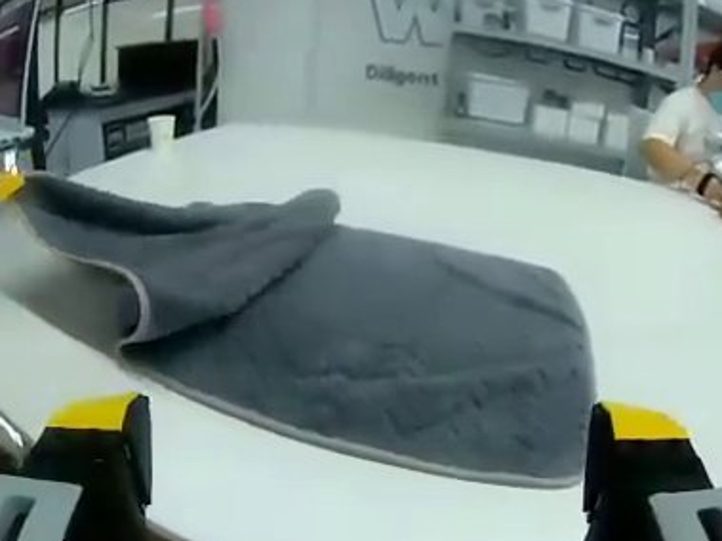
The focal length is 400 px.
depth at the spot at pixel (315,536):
7.2 in.
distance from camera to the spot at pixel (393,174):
32.4 in.
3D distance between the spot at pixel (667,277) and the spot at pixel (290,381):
21.6 in.
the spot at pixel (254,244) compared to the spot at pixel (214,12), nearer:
The spot at pixel (254,244).
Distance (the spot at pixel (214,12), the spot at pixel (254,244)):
107.3 in.
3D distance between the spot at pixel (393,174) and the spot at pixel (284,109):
91.2 in.
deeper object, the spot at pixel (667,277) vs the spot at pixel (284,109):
The spot at pixel (284,109).
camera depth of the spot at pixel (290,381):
11.2 in.
